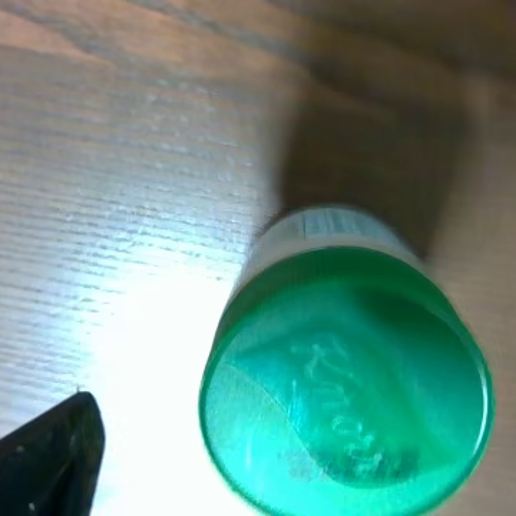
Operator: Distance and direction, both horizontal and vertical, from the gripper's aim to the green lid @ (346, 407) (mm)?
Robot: 9 to the right and 3 up
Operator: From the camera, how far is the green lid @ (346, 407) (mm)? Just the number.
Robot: 96
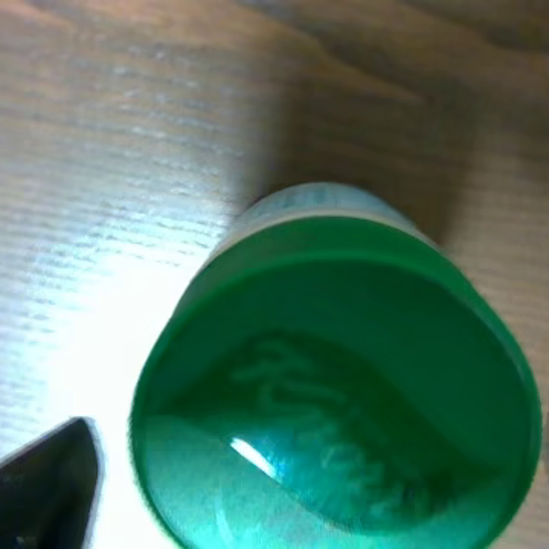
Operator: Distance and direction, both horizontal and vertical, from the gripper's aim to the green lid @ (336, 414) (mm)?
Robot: 4 to the right and 20 up
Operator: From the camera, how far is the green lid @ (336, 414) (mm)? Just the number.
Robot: 75
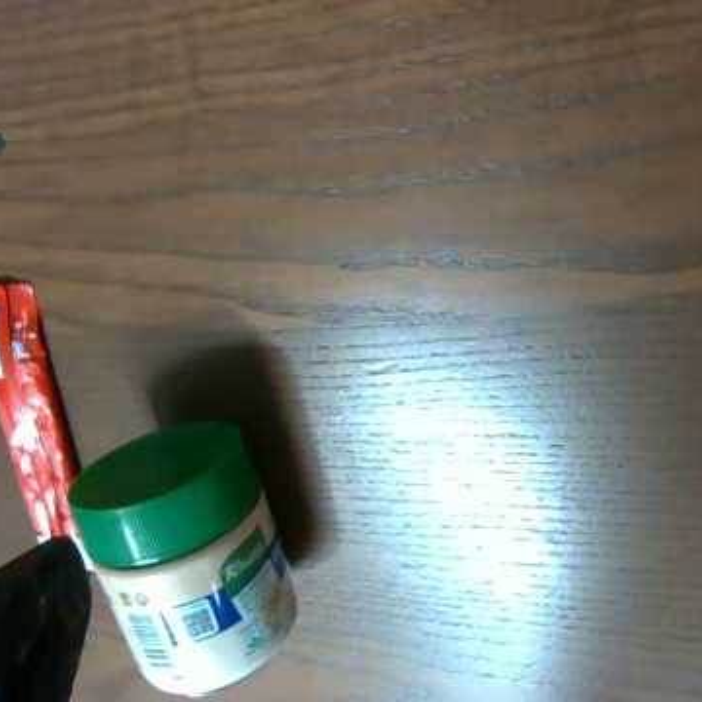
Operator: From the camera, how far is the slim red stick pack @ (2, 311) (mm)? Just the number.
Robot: 266
